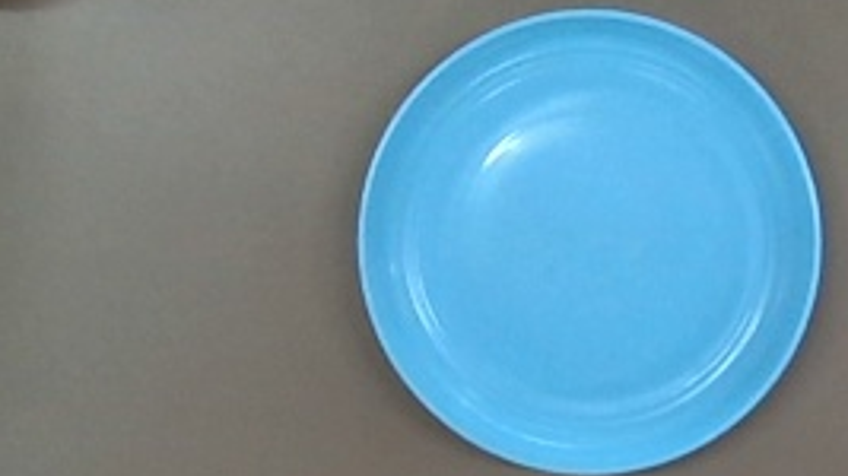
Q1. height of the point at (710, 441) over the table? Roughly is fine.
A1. Its height is 21 mm.

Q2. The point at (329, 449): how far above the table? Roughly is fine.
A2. It's 0 mm up.

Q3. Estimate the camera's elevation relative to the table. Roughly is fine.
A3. The camera is at 554 mm.

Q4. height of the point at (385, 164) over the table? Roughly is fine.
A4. Its height is 17 mm.

